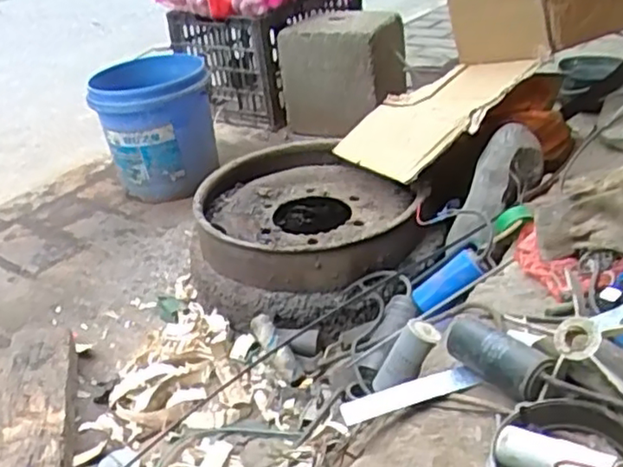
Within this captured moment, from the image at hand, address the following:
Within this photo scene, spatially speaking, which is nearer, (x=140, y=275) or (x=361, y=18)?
(x=140, y=275)

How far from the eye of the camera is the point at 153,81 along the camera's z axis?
4.979ft

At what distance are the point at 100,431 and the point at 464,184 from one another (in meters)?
0.646

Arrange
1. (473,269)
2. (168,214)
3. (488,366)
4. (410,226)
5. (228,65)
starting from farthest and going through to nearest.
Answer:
(228,65), (168,214), (410,226), (473,269), (488,366)

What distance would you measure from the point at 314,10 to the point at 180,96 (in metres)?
0.747

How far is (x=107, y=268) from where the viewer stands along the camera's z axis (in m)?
1.336

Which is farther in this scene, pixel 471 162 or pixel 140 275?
pixel 140 275

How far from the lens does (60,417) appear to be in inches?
33.97

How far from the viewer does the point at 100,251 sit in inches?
54.43

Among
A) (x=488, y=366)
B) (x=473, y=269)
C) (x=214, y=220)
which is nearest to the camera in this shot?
(x=488, y=366)

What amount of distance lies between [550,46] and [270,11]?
39.50 inches

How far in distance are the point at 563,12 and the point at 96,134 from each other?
202.7 centimetres

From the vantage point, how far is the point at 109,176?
69.69 inches

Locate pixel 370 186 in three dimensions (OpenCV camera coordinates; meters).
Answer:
(0.109, -0.087, 1.227)

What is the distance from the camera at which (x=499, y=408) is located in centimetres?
64.0

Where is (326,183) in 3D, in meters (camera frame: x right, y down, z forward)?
(0.029, -0.095, 1.275)

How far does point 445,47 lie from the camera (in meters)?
2.413

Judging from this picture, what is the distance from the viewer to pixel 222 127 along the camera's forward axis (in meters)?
2.028

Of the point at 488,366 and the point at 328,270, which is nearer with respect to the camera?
the point at 488,366

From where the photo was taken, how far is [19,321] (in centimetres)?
122.0

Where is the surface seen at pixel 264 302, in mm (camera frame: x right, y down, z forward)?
(-72, 106, 1027)

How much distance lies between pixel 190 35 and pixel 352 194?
3.677 ft

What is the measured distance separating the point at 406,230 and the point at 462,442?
453 mm
